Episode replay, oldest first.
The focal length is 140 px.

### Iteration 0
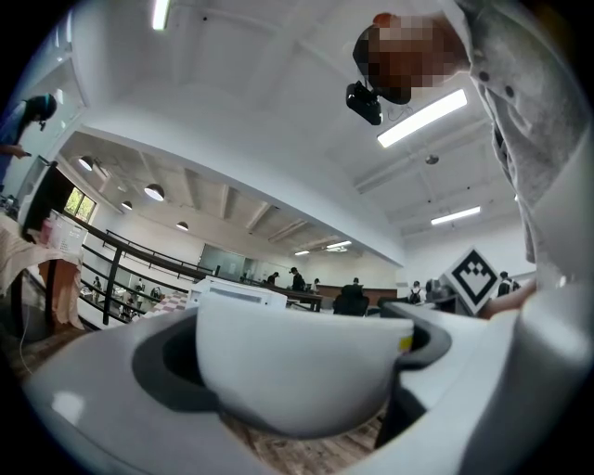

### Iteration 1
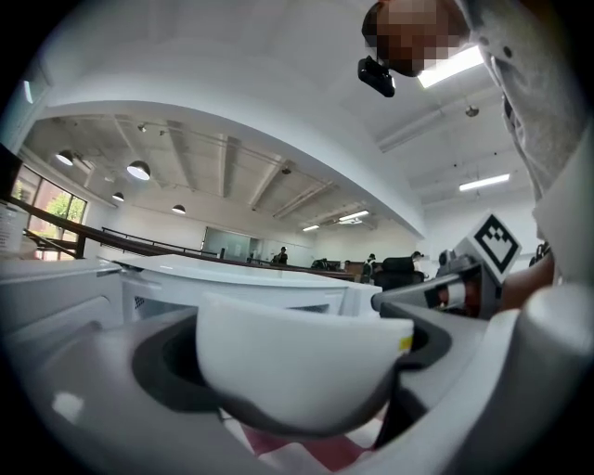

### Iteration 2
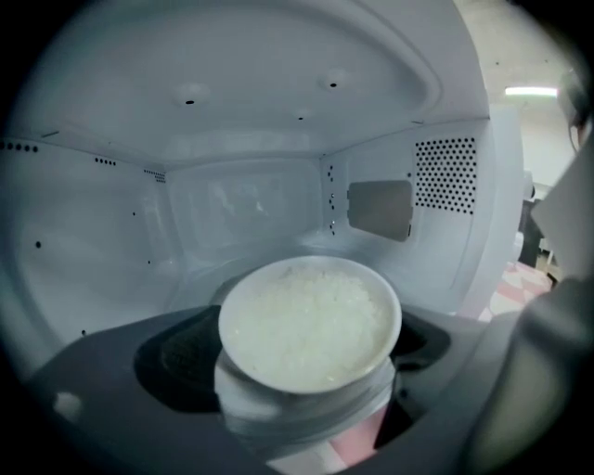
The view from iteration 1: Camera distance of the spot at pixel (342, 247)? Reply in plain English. It's roughly 5.6 m from the lens.
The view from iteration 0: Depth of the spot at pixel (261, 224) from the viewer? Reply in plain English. Around 6.1 m.
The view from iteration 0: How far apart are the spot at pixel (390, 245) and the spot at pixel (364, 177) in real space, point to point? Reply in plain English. That's roughly 2.0 m.
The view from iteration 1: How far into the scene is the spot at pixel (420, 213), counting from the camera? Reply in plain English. Roughly 3.3 m from the viewpoint.
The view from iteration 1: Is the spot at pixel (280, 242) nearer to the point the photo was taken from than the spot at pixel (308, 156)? no
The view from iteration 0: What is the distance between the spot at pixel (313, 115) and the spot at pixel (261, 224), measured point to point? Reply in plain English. I get 4.9 m.
